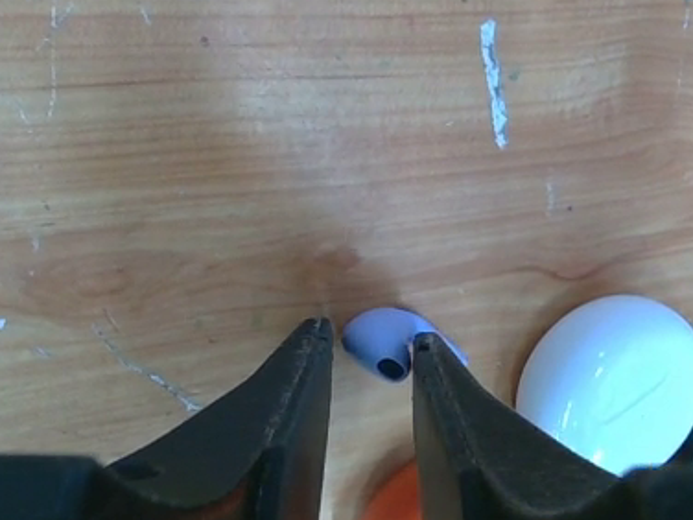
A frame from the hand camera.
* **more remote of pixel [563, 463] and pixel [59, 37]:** pixel [59, 37]
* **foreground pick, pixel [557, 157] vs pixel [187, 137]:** pixel [187, 137]
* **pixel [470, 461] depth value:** 8 centimeters
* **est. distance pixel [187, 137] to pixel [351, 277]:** 4 centimeters
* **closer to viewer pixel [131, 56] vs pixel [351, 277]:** pixel [131, 56]
